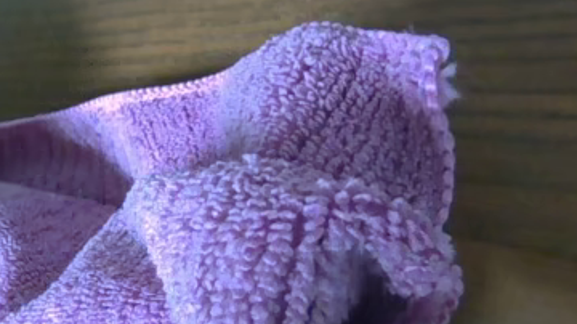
Between the spot at (31,97) and the cloth seen at (268,262), which is at greater depth?
[1] the spot at (31,97)
[2] the cloth seen at (268,262)
=> [1]
how far the spot at (31,97) from the cloth seen at (268,262)
[1] 0.383 m
[2] 0.088 m
[3] 0.184 m
[4] 0.797 m
=> [3]
What's the range from the camera to the spot at (496,77)?
[1] 0.141 m
[2] 0.230 m
=> [1]
is the spot at (231,259) further away than 0.05 m from cam
[1] Yes
[2] No
=> [1]
What's the distance from my viewpoint to the spot at (531,230)?
[1] 0.321 m
[2] 0.133 m
[3] 0.206 m
=> [2]
